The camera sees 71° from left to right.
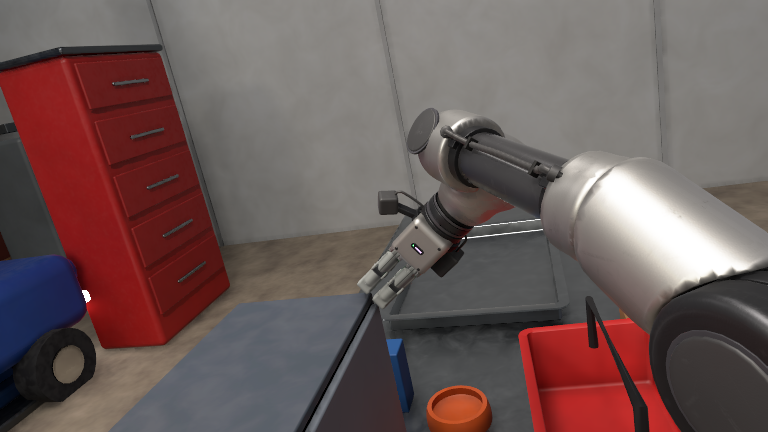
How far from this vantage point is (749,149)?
437.3cm

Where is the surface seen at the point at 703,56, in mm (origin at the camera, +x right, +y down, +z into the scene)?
(2535, -1265, 4238)

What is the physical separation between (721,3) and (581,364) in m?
4.277

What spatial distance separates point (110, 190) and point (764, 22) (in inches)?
191.36

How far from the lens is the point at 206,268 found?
416.6 centimetres

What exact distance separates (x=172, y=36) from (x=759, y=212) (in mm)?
5229

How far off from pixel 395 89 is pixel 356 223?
1387 millimetres

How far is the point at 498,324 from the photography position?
128.7cm

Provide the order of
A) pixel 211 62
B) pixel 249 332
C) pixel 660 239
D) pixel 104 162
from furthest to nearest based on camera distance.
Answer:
1. pixel 211 62
2. pixel 104 162
3. pixel 249 332
4. pixel 660 239

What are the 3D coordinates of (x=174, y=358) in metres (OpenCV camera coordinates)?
(-1.360, 0.925, 3.468)

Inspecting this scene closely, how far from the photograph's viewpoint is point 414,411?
1.036m

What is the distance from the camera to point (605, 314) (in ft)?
4.049

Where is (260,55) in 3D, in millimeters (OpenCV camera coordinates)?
(-1168, -1518, 5051)

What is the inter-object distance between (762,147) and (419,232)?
4822 millimetres

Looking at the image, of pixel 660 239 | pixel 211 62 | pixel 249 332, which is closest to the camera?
pixel 660 239

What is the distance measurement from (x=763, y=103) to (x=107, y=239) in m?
4.987

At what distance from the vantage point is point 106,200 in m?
3.373

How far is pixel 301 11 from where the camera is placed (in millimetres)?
4835

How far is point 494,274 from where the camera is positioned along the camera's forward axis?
155.2cm

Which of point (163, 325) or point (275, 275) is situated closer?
point (163, 325)

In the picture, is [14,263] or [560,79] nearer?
[14,263]

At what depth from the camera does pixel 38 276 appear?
3.253 m

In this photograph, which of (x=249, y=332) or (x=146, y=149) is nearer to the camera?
(x=249, y=332)
